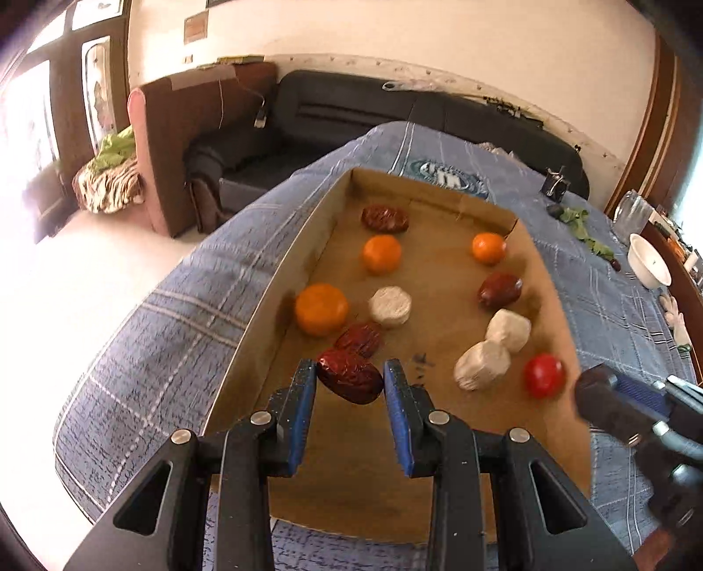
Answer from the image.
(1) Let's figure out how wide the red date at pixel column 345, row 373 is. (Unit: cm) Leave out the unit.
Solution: 2.0
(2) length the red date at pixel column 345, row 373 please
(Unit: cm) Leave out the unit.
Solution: 3.2
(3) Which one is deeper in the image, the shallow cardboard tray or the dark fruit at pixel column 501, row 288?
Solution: dark fruit
